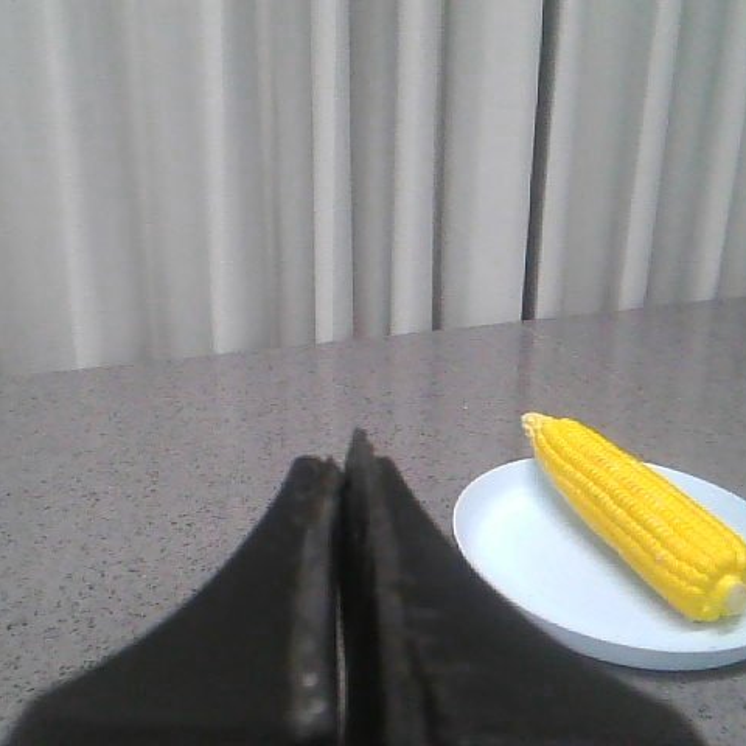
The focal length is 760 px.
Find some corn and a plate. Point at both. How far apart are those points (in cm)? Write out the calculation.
Corn: pixel (684, 552), depth ≈ 37.9 cm
Plate: pixel (519, 535), depth ≈ 45.3 cm
Offset in the image plane ≈ 6.5 cm
Depth offset = 45.3 - 37.9 = 7.4 cm
Total distance = sqrt(offset in the image plane^2 + depth offset^2) = sqrt(6.5^2 + 7.4^2) = 9.8 cm
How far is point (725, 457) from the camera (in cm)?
54.9
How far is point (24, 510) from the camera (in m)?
0.494
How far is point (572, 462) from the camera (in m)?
0.455
